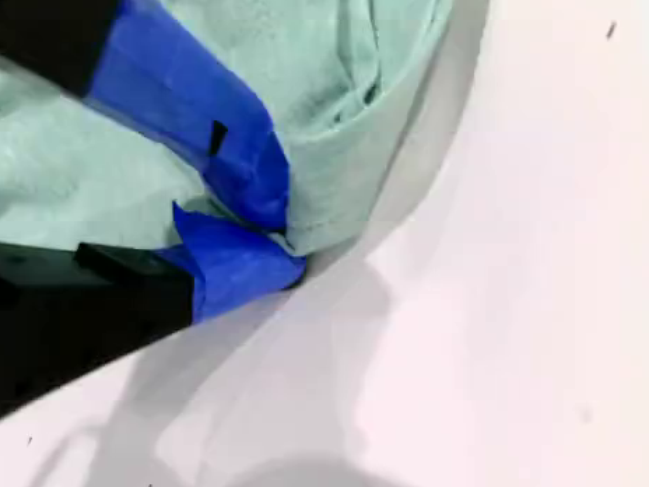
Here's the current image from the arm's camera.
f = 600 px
The point at (646, 73) is at a depth of 10.6cm.
The point at (253, 451) sits 14.0cm from the camera.
Going straight from the point at (645, 136) to the point at (253, 451) covers 10.9cm.
Taking depth into account, the point at (446, 76) and the point at (378, 356) are 6.7cm apart.
Taking depth into account, the point at (646, 73) and the point at (456, 263) are 5.0cm apart.
Looking at the point at (645, 136) and the point at (446, 76), the camera sits closer to the point at (645, 136).
From the viewpoint of this photo, the point at (378, 356) is 12.6cm away.
The camera is separated from the point at (516, 192) by 11.6cm.
